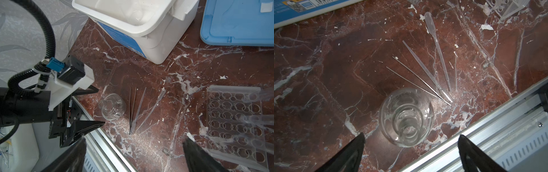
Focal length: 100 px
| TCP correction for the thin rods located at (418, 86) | 17 millimetres right / 6 millimetres up |
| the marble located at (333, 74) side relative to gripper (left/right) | left |
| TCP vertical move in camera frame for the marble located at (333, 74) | up |
